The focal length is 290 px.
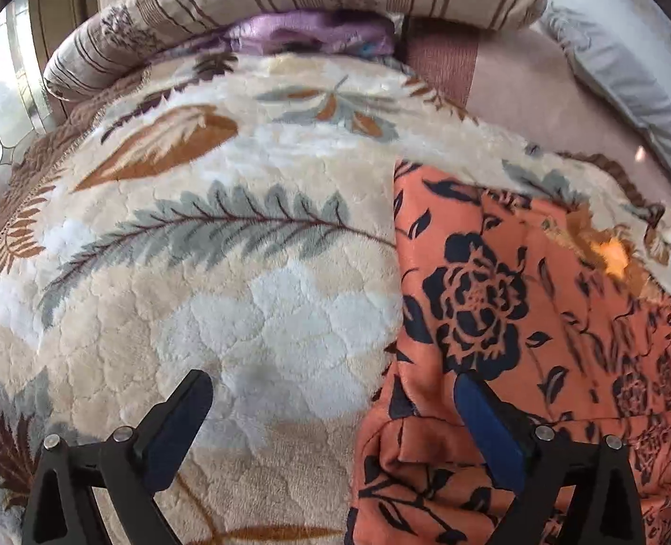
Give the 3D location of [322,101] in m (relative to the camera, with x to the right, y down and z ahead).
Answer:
(-0.013, -0.180, 0.266)

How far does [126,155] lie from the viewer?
0.661 ft

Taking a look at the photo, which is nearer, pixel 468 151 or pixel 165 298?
pixel 165 298

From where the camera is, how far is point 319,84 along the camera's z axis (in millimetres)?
285

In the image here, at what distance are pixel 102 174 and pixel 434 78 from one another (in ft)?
1.41

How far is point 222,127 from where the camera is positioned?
8.71 inches

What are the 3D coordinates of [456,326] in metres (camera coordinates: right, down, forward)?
(0.057, 0.025, 0.127)

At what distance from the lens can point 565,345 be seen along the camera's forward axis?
0.429ft

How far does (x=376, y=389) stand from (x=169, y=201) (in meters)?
0.18

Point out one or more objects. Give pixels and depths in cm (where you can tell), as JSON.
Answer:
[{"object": "purple cloth", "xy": [313, 36]}, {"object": "plush leaf-patterned blanket", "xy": [237, 295], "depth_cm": 14.4}]

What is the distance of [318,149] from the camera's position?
0.22 meters

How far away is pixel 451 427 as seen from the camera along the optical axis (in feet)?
0.34

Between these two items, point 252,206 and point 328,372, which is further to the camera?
point 252,206

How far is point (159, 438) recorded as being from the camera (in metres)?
0.06

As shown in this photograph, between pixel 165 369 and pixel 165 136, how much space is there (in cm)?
21.0

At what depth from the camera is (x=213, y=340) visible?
0.13 meters

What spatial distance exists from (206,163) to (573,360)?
0.29 meters

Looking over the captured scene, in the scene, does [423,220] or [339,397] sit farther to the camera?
[423,220]
